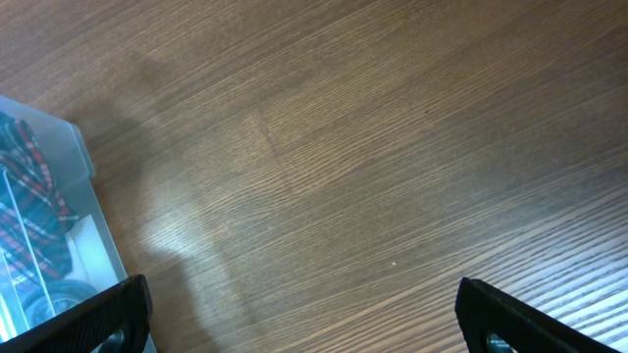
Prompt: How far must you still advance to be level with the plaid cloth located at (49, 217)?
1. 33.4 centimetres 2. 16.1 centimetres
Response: 2

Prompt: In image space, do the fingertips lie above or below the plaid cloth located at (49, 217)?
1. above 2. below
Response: 2

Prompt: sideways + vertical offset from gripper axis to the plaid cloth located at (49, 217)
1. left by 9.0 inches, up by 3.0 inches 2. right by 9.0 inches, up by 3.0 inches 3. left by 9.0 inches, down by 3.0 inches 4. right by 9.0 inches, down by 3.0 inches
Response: 3

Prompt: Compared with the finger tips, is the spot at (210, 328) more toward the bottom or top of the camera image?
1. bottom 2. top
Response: 1

